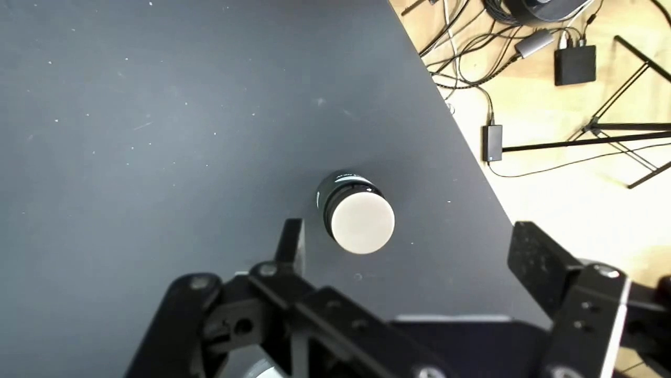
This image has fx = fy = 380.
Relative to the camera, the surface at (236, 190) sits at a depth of 17.0in.
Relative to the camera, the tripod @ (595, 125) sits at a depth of 51.7in.
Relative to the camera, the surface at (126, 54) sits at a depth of 15.4in.
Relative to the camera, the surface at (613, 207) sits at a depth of 55.3in.
